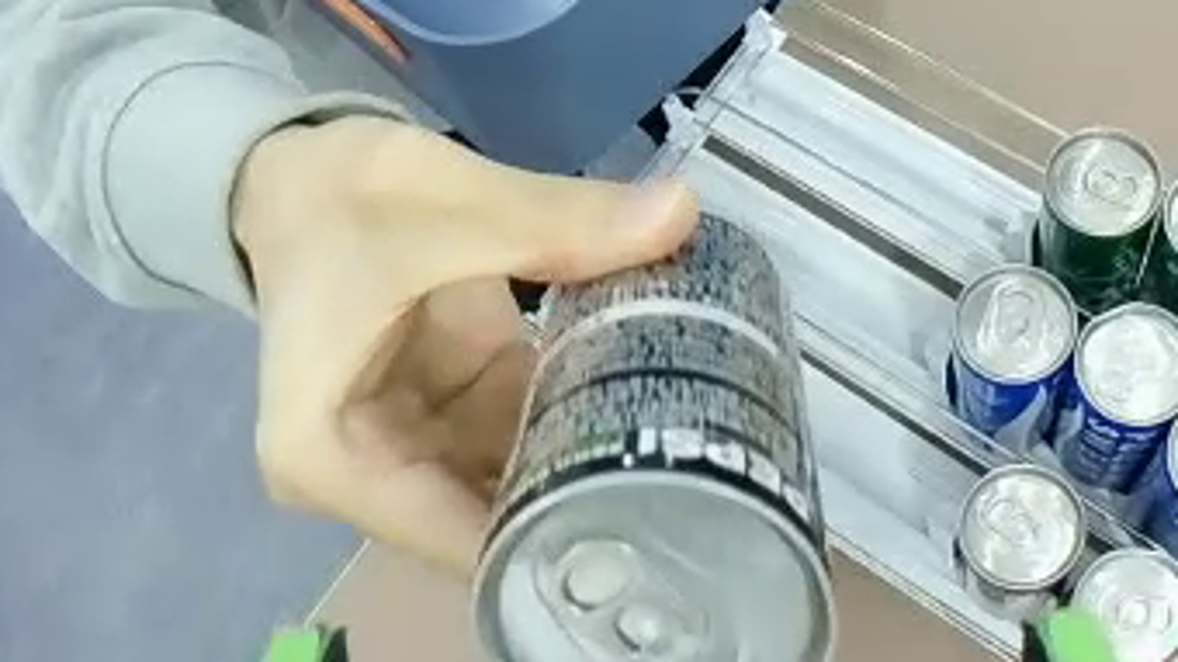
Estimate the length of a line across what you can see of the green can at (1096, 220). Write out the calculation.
Actual size ~ 4.9 cm
Opposite edges: (1039, 211), (1152, 230)
Apparent size = sqrt((1152 - 1039)**2 + (230 - 211)**2) = 115 px
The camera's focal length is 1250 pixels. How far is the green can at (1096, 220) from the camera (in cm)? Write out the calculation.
Depth = focal length * actual size / apparent size = 1250 * 4.9 / 115 = 53.3 cm
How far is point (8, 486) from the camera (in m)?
1.748
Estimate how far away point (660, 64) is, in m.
0.446
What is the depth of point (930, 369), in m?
0.638
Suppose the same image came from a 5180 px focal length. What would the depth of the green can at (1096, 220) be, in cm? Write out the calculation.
Depth = focal length * actual size / apparent size = 5180 * 4.9 / 115 = 220.7 cm
